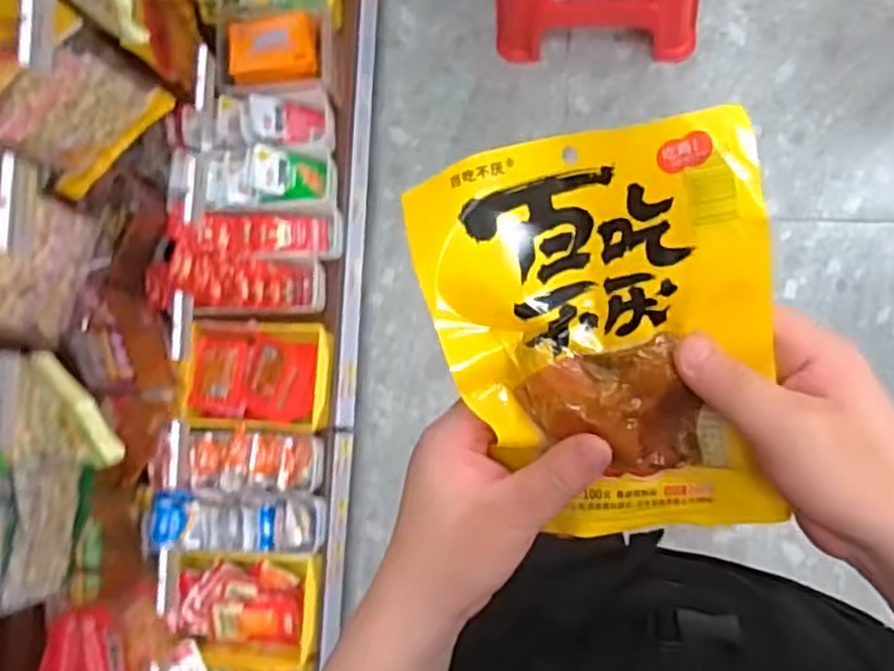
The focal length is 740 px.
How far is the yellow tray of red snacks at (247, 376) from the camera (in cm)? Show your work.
Endpoints: (182, 376), (332, 376)
True size ≈ 25.4 cm
Apparent size = 332 - 182 = 150 px
Depth = focal length × true size / apparent size = 740 × 25.4 / 150 = 125.3 cm
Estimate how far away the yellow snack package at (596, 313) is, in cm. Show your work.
Endpoints: (577, 132), (645, 529)
True size ≈ 18.9 cm
Apparent size = √((645 - 577)² + (529 - 132)²) = 403 px
Depth = focal length × true size / apparent size = 740 × 18.9 / 403 = 34.7 cm
